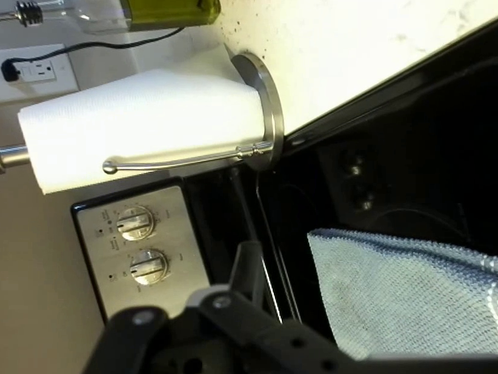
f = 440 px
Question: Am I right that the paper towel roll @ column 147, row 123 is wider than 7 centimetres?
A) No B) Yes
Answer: B) Yes

